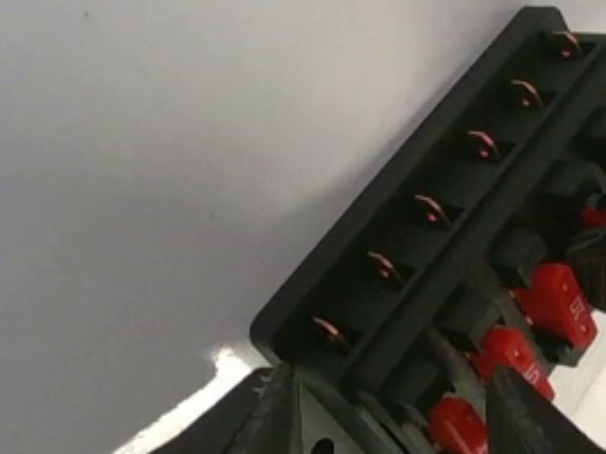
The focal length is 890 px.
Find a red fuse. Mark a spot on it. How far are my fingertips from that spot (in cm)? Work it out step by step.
Where the fingertips would meet: pixel (350, 376), depth ~ 15.0 cm
Red fuse: pixel (557, 309), depth ~ 15.9 cm
Forward = object depth - fingertip depth = 15.9 - 15.0 = 0.9 cm
Right of the fingertips ~ 3.7 cm
Down from the fingertips ~ -1.1 cm
Distance = sqrt(forward**2 + right**2 + down**2) = sqrt(0.9**2 + 3.7**2 + (-1.1)**2) = 4.0 cm
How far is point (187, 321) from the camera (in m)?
0.15
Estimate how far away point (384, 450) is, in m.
0.17
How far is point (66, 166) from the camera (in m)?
0.13
